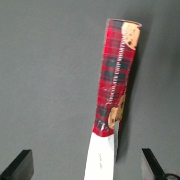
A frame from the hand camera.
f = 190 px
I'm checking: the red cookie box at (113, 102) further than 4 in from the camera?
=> yes
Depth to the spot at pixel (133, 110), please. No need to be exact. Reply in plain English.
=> The spot at pixel (133, 110) has a depth from the camera of 31 cm.
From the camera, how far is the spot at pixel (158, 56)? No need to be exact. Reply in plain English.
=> Seen from the camera, the spot at pixel (158, 56) lies at a depth of 29 cm.
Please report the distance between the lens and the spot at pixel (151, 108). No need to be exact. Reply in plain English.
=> From the lens, the spot at pixel (151, 108) is about 31 cm away.
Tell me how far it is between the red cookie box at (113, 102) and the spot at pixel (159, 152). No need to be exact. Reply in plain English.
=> The estimated distance from the spot at pixel (159, 152) to the red cookie box at (113, 102) is 17 cm.
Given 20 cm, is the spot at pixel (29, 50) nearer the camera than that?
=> no
